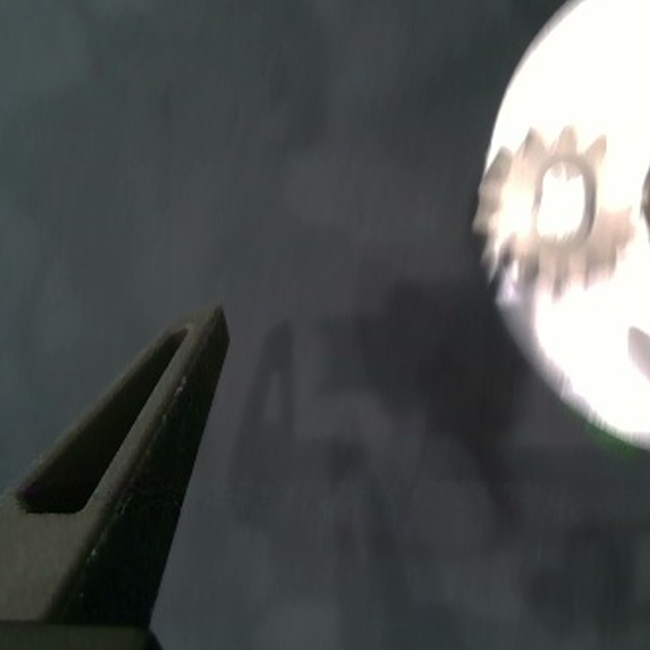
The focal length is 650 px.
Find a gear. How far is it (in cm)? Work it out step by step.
Pixel: (559, 238)
Endpoints: (525, 137), (569, 279)
Span in pixels = √((569 - 525)² + (279 - 137)²) = 149 px
True span ≈ 4.1 cm
Depth = focal length · true span / span in pixels = 650 · 4.1 / 149 = 17.9 cm
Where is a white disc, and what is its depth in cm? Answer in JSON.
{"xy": [639, 72], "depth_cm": 17.5}
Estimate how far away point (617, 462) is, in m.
0.19
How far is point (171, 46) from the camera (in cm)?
18.0
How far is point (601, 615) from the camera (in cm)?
19.5
